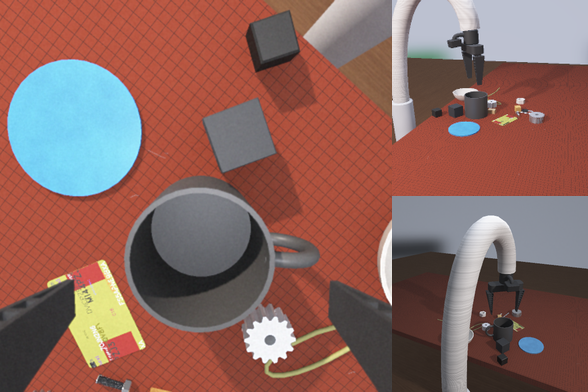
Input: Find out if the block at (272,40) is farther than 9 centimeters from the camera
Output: yes
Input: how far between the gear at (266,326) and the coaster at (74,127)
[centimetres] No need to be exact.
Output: 21 centimeters
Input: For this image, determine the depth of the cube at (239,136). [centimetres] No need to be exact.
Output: 21 centimeters
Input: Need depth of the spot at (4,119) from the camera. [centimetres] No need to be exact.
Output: 25 centimeters
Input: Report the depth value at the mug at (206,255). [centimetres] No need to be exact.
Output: 26 centimeters
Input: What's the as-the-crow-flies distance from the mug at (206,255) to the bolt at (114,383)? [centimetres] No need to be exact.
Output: 14 centimeters
